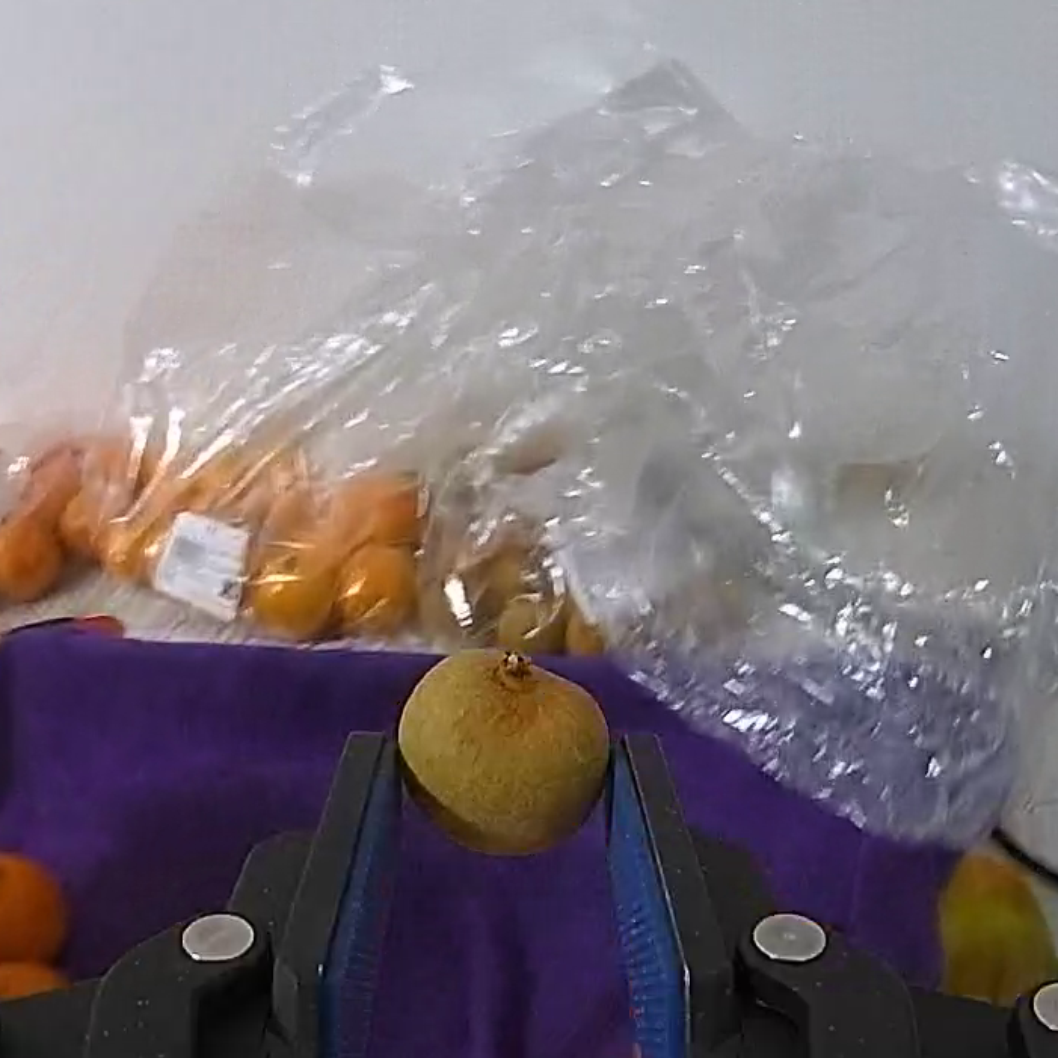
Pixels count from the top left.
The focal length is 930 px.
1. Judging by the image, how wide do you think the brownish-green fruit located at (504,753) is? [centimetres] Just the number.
3
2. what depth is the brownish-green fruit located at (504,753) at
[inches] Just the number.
4
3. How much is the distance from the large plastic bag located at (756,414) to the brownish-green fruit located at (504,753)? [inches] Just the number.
8
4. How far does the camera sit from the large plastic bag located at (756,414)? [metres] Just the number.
0.28
